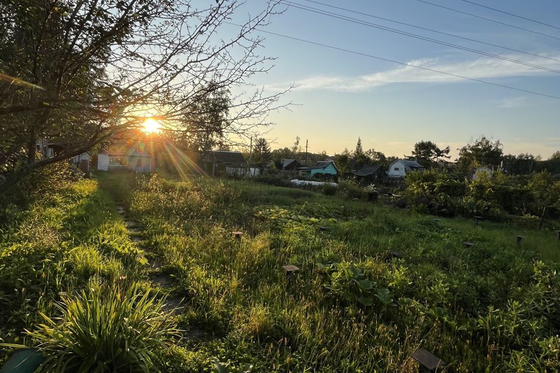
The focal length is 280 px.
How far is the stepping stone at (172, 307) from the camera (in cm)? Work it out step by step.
Endpoints: (163, 307), (184, 307)
Physical size ~ 25.5 cm
Size in pixels = 184 - 163 = 21 px
Depth = focal length * physical size / size in pixels = 280 * 25.5 / 21 = 340.0 cm
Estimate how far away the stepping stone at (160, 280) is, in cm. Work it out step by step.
Endpoints: (152, 277), (171, 284)
Physical size ~ 27.8 cm
Size in pixels = sqrt((171 - 152)**2 + (284 - 277)**2) = 20 px
Depth = focal length * physical size / size in pixels = 280 * 27.8 / 20 = 389.2 cm
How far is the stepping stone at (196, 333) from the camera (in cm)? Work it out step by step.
Endpoints: (187, 332), (206, 334)
Physical size ~ 19.6 cm
Size in pixels = sqrt((206 - 187)**2 + (334 - 332)**2) = 19 px
Depth = focal length * physical size / size in pixels = 280 * 19.6 / 19 = 288.8 cm
